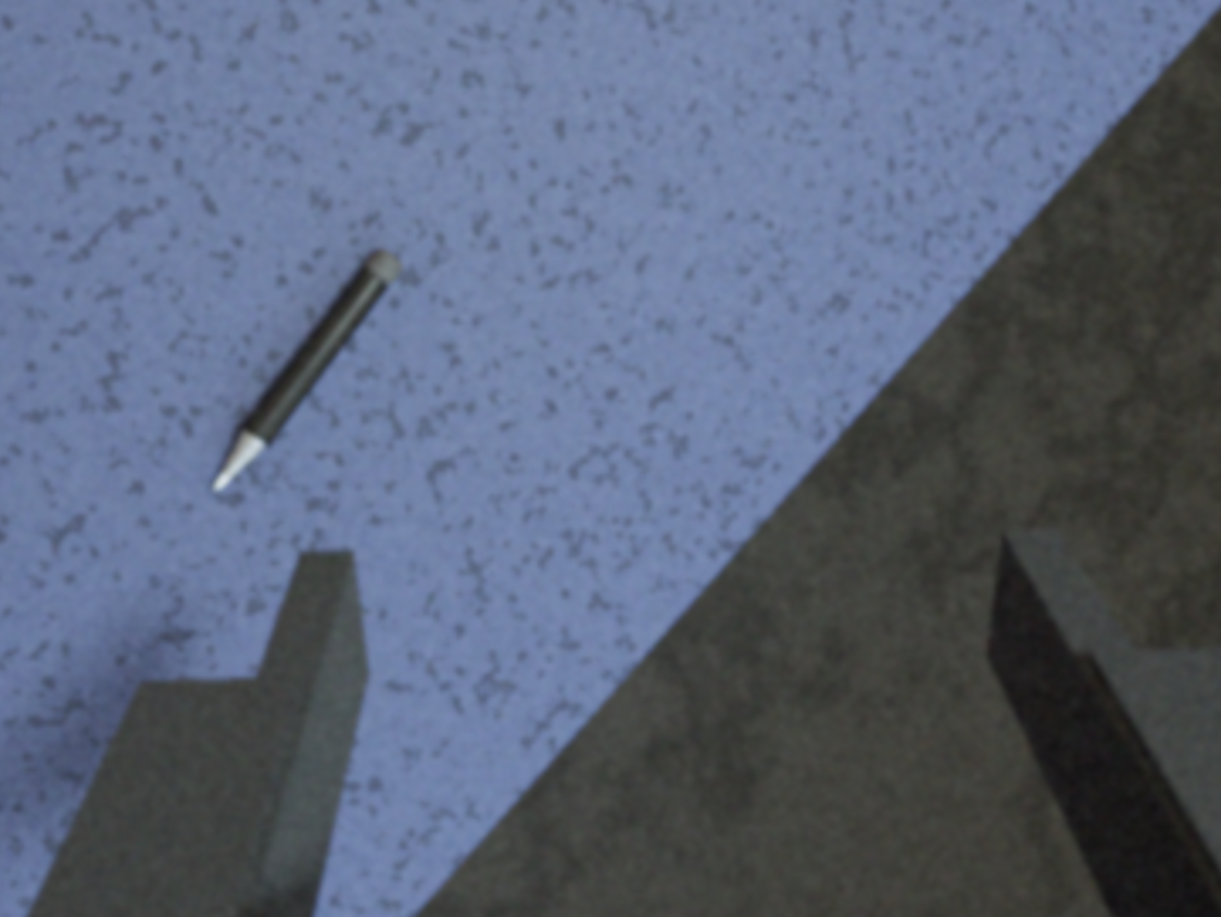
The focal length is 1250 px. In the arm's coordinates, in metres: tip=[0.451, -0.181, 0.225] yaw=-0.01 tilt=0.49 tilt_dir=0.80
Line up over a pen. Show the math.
Pen: pixel (312, 360)
Spot straight below the gripper: (342, 399)
Error right in the image ≈ -0.010 m
Error up in the image ≈ 0.013 m
Image right, in the arm's axes = (cos(yaw), sin(yaw)) = (cos(-0.01), sin(-0.01)) = (1.000, -0.010)
Image up, in the arm's axes = (-sin(yaw), cos(yaw)) = (0.010, 1.000)
Move = error right × image right + error up × image up = -0.010 × (1.000, -0.010) + 0.013 × (0.010, 1.000) = (-0.010, 0.013) m
Target = tip + move = (0.451, -0.181) + (-0.010, 0.013) = (0.441, -0.168) m
Distance to move = √((-0.010)² + 0.013²) = 0.016 m
Lined up before moving (within 0.02 m)? 0.016 < 0.02, so yes
